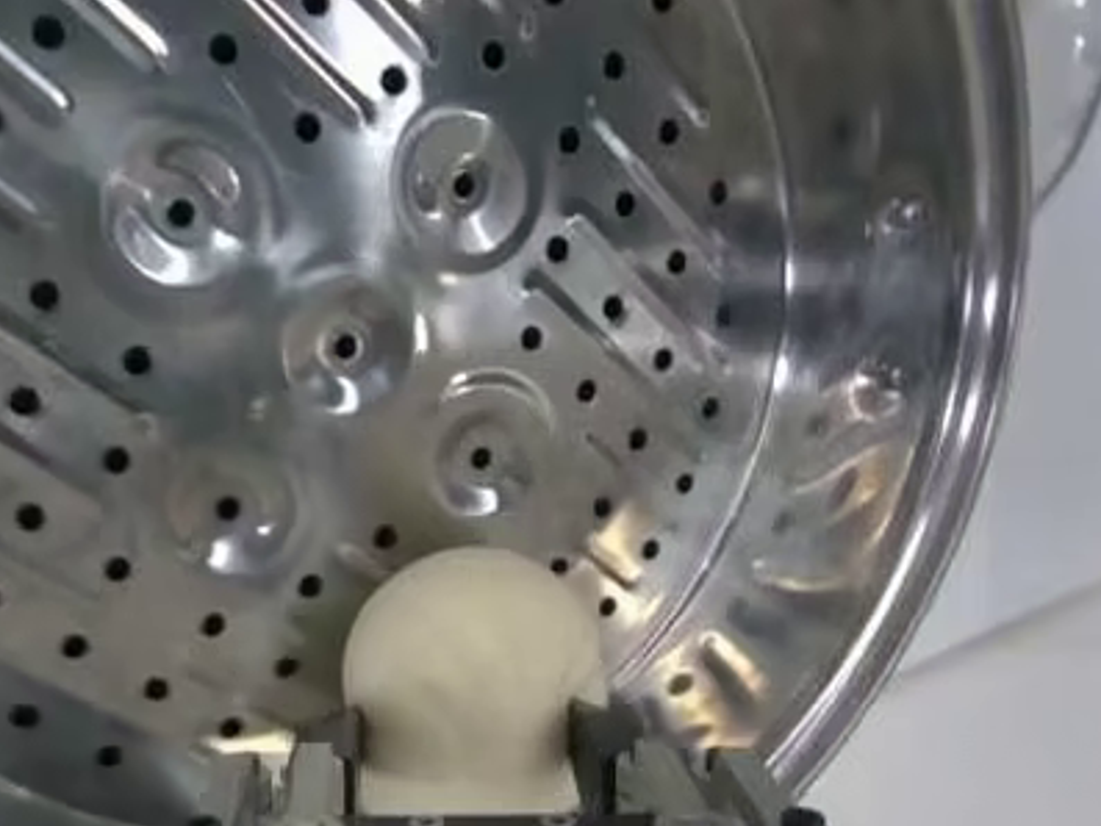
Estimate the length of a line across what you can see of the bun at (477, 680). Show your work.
Physical size: about 6.8 cm
Endpoints: (342, 680), (600, 680)
Size in the image = 600 - 342 = 258 px
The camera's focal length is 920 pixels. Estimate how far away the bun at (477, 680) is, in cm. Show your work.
Depth = focal length * physical size / size in the image = 920 * 6.8 / 258 = 24.2 cm
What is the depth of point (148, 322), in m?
0.215
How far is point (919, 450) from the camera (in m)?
0.235
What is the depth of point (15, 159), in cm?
19.5
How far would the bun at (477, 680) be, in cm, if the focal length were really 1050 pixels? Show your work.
Depth = focal length * physical size / size in the image = 1050 * 6.8 / 258 = 27.7 cm
